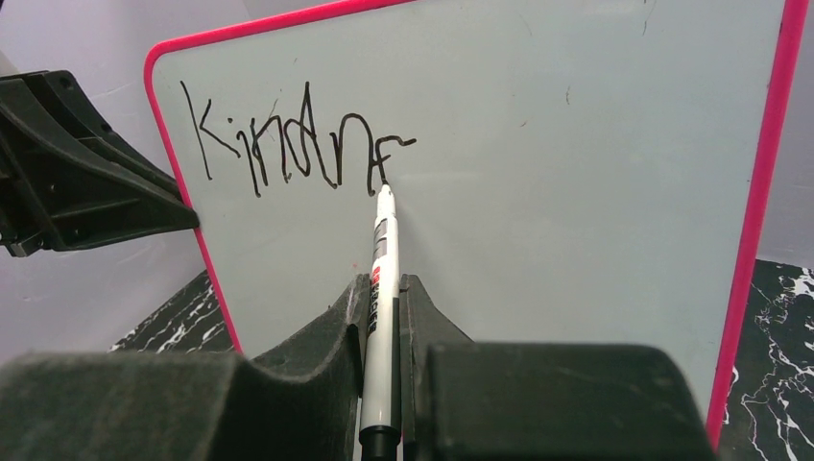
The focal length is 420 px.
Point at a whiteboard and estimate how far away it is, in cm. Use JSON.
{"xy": [575, 106], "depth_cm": 16.1}
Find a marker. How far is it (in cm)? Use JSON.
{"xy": [380, 426], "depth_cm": 8.8}
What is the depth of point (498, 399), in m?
0.032
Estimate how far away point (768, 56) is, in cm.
13.3
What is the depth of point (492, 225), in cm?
19.4
